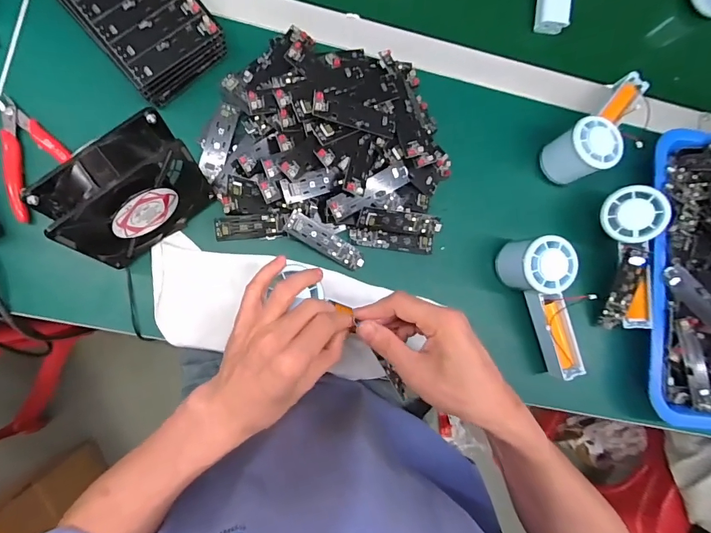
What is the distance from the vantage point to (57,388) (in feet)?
3.200

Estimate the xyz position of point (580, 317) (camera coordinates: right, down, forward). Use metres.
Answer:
(0.259, 0.059, 0.498)

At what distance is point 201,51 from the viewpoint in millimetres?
391

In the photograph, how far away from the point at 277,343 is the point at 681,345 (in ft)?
1.443

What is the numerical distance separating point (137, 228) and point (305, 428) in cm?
28.4

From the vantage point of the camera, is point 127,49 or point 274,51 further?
point 274,51

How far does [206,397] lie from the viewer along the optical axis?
326mm

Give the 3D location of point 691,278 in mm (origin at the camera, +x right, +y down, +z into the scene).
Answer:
(356, 12, 466)

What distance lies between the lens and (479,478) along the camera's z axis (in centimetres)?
49.3

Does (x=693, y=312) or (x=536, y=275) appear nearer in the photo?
(x=536, y=275)

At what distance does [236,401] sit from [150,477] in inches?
3.65

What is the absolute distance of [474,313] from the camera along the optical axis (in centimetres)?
49.7

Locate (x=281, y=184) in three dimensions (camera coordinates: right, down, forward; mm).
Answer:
(-71, -77, 383)

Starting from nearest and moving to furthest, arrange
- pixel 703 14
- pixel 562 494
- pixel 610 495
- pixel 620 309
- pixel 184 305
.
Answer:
pixel 562 494, pixel 184 305, pixel 620 309, pixel 703 14, pixel 610 495

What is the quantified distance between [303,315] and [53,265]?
261 millimetres

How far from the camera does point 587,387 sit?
0.507 m

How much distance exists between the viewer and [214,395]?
32.4cm

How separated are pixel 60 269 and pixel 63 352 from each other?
76.0 cm

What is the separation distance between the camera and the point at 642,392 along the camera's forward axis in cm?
47.2

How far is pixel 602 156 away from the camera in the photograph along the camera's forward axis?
43.8 centimetres

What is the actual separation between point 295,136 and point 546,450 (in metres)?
0.350

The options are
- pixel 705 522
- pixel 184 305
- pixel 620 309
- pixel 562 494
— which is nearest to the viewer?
pixel 562 494

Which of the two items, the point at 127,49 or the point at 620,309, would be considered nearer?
the point at 127,49
